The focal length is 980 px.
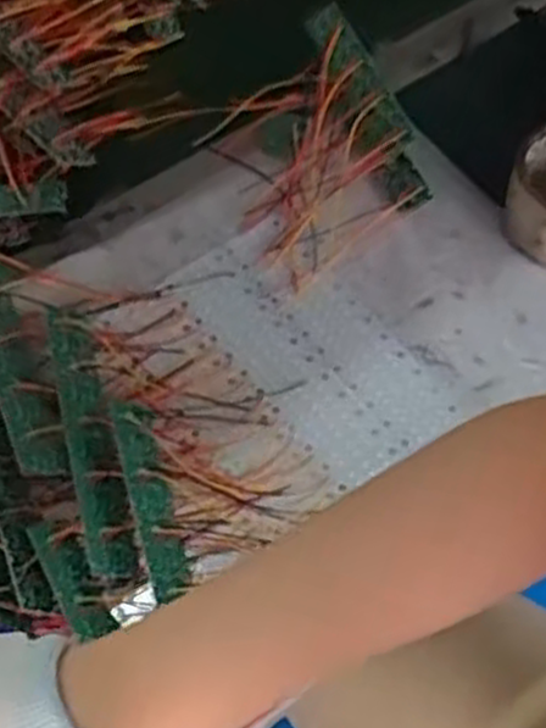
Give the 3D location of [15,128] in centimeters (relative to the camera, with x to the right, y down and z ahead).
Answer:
(-16.2, -14.7, 66.5)

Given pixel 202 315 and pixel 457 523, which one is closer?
pixel 457 523

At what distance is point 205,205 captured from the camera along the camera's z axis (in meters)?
0.67

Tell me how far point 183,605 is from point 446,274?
0.32m

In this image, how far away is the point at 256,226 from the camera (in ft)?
2.15

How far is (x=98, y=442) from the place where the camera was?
0.57 meters

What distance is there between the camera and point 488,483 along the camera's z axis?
1.356 ft

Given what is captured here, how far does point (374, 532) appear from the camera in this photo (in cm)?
41.4

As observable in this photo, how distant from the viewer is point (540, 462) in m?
0.41

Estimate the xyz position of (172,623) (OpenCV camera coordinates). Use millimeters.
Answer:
(-39, 102, 380)

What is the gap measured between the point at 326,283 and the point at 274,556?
0.26m

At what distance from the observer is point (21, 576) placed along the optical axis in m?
0.51

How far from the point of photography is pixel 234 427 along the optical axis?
576mm

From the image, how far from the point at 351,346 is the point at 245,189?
0.14m

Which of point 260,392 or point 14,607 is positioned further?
point 260,392

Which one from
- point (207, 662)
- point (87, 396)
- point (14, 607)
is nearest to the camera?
point (207, 662)

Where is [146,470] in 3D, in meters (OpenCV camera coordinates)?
(-0.069, 0.059, 0.546)

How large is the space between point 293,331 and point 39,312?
153 millimetres

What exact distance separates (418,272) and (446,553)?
26.1 centimetres

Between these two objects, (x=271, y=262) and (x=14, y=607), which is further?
(x=271, y=262)

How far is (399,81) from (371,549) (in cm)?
42.5

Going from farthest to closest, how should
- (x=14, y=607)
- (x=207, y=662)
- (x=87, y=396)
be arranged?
(x=87, y=396)
(x=14, y=607)
(x=207, y=662)

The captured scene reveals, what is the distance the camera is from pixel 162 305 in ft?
2.05
